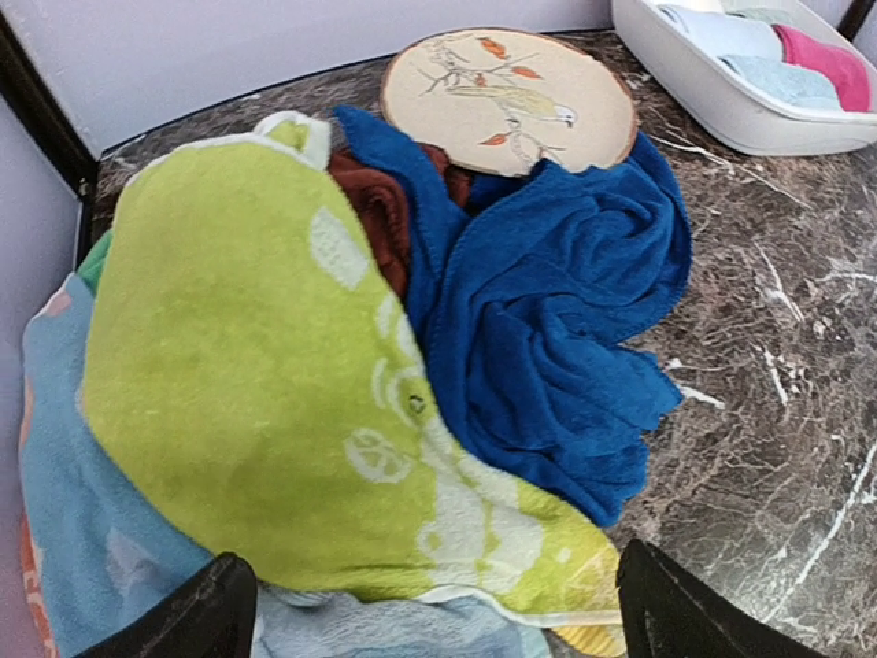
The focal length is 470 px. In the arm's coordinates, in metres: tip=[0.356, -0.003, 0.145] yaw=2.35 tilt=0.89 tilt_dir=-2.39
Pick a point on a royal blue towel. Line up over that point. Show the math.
Royal blue towel: at (548, 315)
Spot straight below the gripper: (430, 566)
Offset right in the picture ~ 0.057 m
Offset up in the picture ~ 0.112 m
Picture right, in the arm's axes = (cos(yaw), sin(yaw)) = (cos(2.35), sin(2.35)) = (-0.703, 0.711)
Picture up, in the arm's axes = (-sin(yaw), cos(yaw)) = (-0.711, -0.703)
Move = offset right * picture right + offset up * picture up = 0.057 * (-0.703, 0.711) + 0.112 * (-0.711, -0.703) = (-0.120, -0.038) m
Goal = tip + move = (0.356, -0.003) + (-0.120, -0.038) = (0.236, -0.041) m
Distance to move = sqrt((-0.120)**2 + (-0.038)**2) = 0.126 m
Lined up already (within 0.02 m)? 0.126 >= 0.02, so no
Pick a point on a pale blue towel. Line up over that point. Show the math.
Pale blue towel: at (82, 549)
Spot straight below the gripper: (430, 566)
Offset right in the picture ~ -0.171 m
Offset up in the picture ~ -0.011 m, ignoring height (the point only appears above the landing spot because of the viewpoint)
Picture right, in the arm's axes = (cos(yaw), sin(yaw)) = (cos(2.35), sin(2.35)) = (-0.703, 0.711)
Picture up, in the arm's axes = (-sin(yaw), cos(yaw)) = (-0.711, -0.703)
Move = offset right * picture right + offset up * picture up = -0.171 * (-0.703, 0.711) + (-0.011) * (-0.711, -0.703) = (0.128, -0.114) m
Goal = tip + move = (0.356, -0.003) + (0.128, -0.114) = (0.484, -0.117) m
Distance to move = sqrt(0.128**2 + (-0.114)**2) = 0.171 m
Lined up already (within 0.02 m)? 0.171 >= 0.02, so no
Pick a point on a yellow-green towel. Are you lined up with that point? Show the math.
Yellow-green towel: at (261, 398)
Spot straight below the gripper: (430, 566)
Offset right in the picture ~ -0.070 m
Offset up in the picture ~ 0.066 m
Picture right, in the arm's axes = (cos(yaw), sin(yaw)) = (cos(2.35), sin(2.35)) = (-0.703, 0.711)
Picture up, in the arm's axes = (-sin(yaw), cos(yaw)) = (-0.711, -0.703)
Move = offset right * picture right + offset up * picture up = -0.070 * (-0.703, 0.711) + 0.066 * (-0.711, -0.703) = (0.002, -0.096) m
Goal = tip + move = (0.356, -0.003) + (0.002, -0.096) = (0.358, -0.099) m
Distance to move = sqrt(0.002**2 + (-0.096)**2) = 0.096 m
Lined up (within 0.02 m)? 0.096 >= 0.02, so no
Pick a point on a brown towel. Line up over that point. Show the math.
Brown towel: at (377, 206)
Spot straight below the gripper: (430, 566)
Offset right in the picture ~ -0.027 m
Offset up in the picture ~ 0.172 m
Picture right, in the arm's axes = (cos(yaw), sin(yaw)) = (cos(2.35), sin(2.35)) = (-0.703, 0.711)
Picture up, in the arm's axes = (-sin(yaw), cos(yaw)) = (-0.711, -0.703)
Move = offset right * picture right + offset up * picture up = -0.027 * (-0.703, 0.711) + 0.172 * (-0.711, -0.703) = (-0.103, -0.140) m
Goal = tip + move = (0.356, -0.003) + (-0.103, -0.140) = (0.253, -0.143) m
Distance to move = sqrt((-0.103)**2 + (-0.140)**2) = 0.174 m
Lined up already (within 0.02 m)? 0.174 >= 0.02, so no
